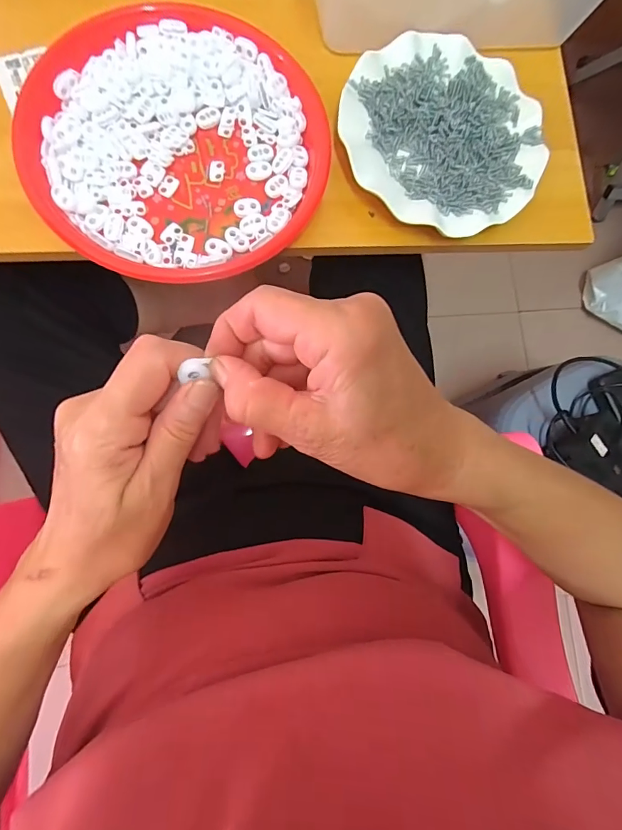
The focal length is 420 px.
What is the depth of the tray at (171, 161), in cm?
34.9
